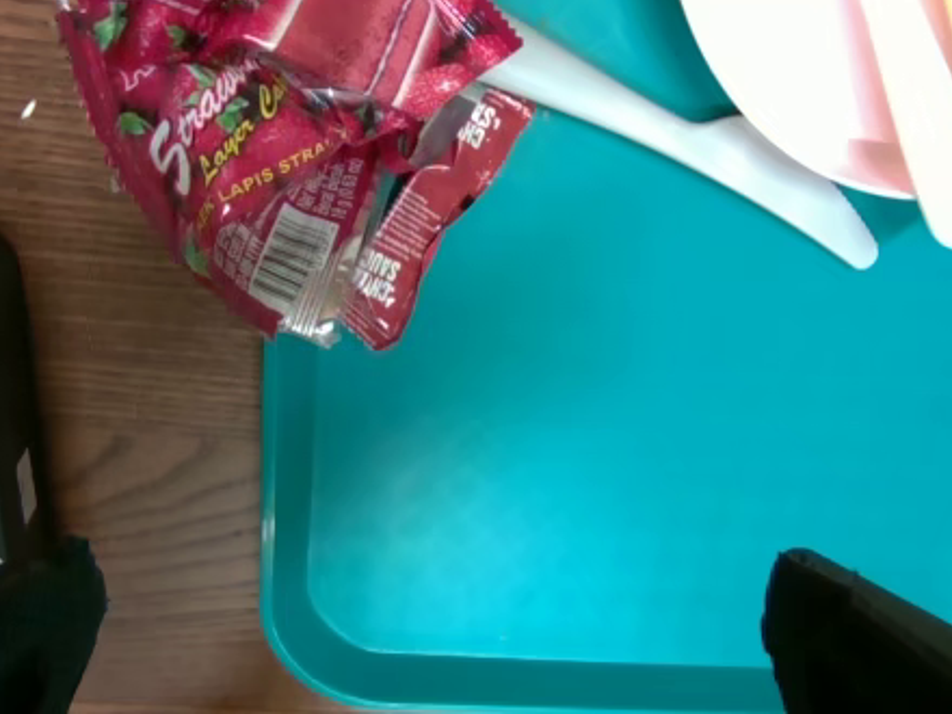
If the gripper's fingertips can go 8cm, is the red wrapper at (377, 20) too far away to reach in a straight line? Reply YES or NO.
YES
Compared to the red wrapper at (377, 20), does the white utensil at (940, 139) lie to the left or the right in this wrist-camera image?
right
Is the gripper horizontally offset to the right of the teal tray at (671, 401)? Reply YES or NO.
NO
